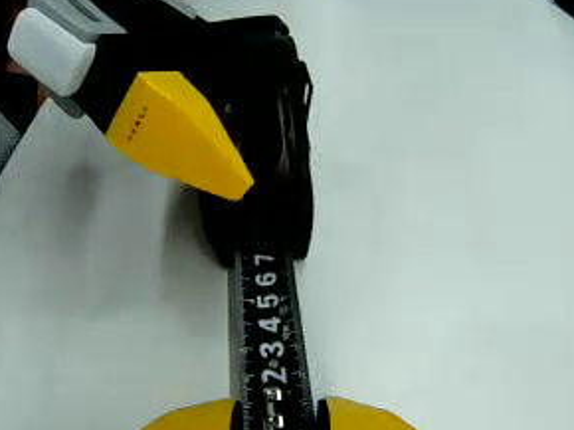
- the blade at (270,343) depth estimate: 13.1 cm
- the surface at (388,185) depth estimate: 20.7 cm
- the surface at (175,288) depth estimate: 17.4 cm
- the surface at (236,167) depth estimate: 14.2 cm
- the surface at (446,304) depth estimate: 15.8 cm
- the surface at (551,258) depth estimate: 16.6 cm
